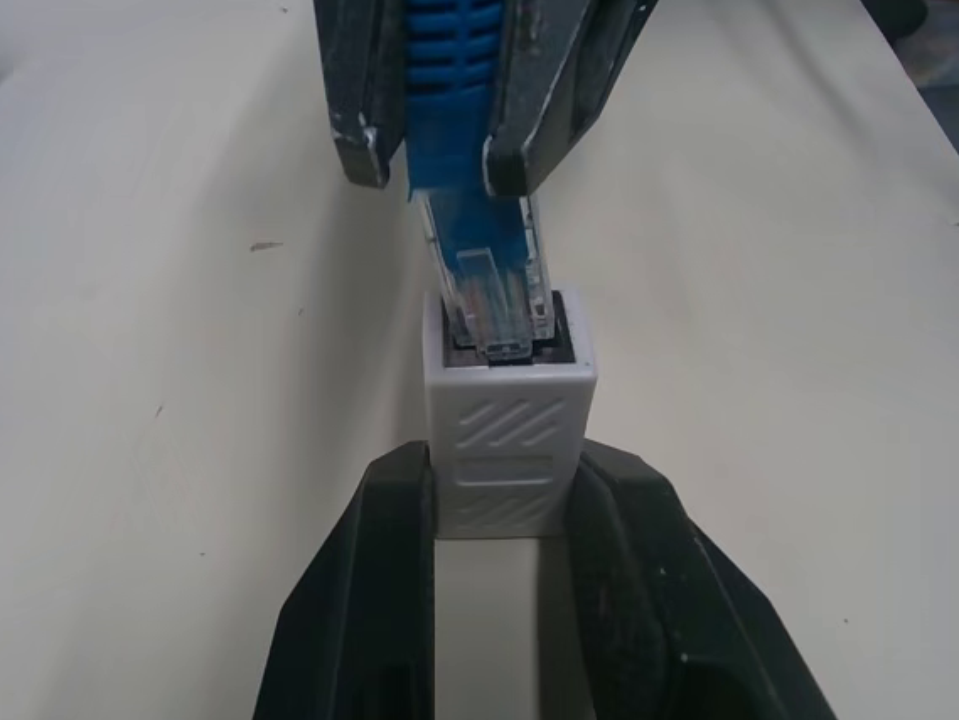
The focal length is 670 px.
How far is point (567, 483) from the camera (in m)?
0.088
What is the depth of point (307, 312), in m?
0.133
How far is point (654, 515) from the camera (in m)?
0.072
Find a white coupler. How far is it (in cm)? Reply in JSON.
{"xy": [503, 439], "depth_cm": 8.3}
